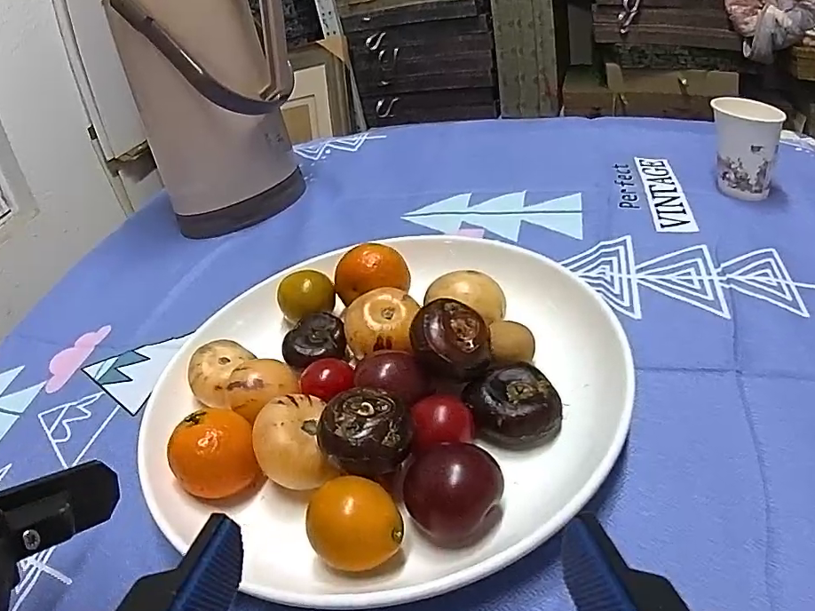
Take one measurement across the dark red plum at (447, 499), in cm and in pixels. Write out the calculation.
Real size ≈ 4.0 cm
Edges: (412, 520), (500, 468)
Size in pixels = sqrt((500 - 412)^2 + (520 - 468)^2) = 102 px
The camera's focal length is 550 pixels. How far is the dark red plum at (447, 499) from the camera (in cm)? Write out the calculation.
Depth = focal length * real size / size in pixels = 550 * 4.0 / 102 = 21.6 cm
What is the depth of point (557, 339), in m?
0.292
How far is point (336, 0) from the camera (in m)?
1.200
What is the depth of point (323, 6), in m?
1.218
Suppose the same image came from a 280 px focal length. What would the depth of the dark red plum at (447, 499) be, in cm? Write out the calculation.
Depth = focal length * real size / size in pixels = 280 * 4.0 / 102 = 11.0 cm
